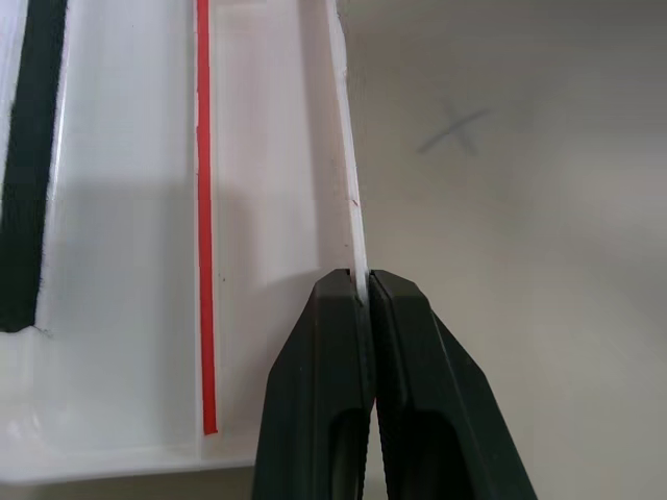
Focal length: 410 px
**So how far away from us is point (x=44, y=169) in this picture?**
About 117 mm.

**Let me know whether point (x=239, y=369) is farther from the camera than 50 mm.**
Yep.

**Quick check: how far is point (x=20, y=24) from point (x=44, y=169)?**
About 46 mm.

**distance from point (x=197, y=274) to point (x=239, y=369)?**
About 28 mm.

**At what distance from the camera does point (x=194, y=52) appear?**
About 135 mm.

